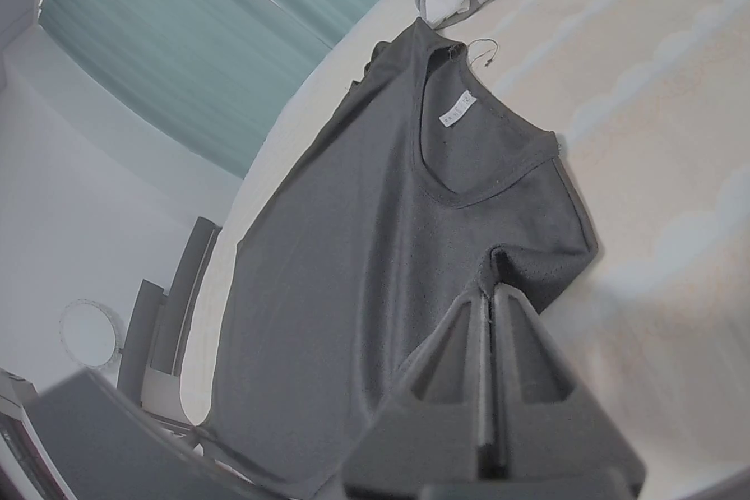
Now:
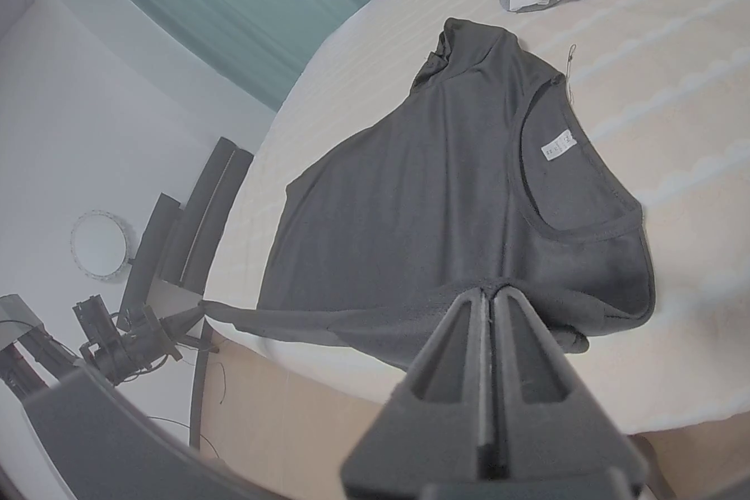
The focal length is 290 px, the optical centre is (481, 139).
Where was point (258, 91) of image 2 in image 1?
[231, 164]
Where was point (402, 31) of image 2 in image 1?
[339, 80]
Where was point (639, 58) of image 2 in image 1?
[585, 35]
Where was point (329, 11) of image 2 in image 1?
[289, 74]
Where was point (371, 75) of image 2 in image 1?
[307, 133]
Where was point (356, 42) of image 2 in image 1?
[304, 101]
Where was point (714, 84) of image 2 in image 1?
[710, 40]
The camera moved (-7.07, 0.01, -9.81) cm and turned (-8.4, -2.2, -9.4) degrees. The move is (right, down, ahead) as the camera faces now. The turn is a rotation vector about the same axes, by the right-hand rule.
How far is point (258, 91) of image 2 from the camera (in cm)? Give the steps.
Same point in image 1: (231, 164)
Lens distortion: too large to triangulate
Estimated depth ~ 218.8 cm
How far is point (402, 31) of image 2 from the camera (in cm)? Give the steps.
Same point in image 1: (339, 80)
Lens distortion: too large to triangulate
Estimated depth ~ 70.5 cm
